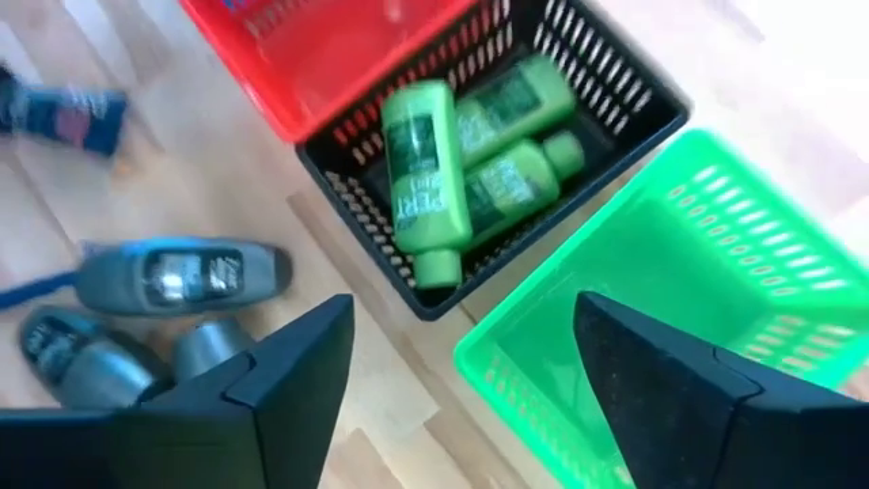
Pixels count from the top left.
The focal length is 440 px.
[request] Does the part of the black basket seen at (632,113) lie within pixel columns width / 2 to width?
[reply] Yes.
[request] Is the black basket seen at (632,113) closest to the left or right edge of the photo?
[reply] Right.
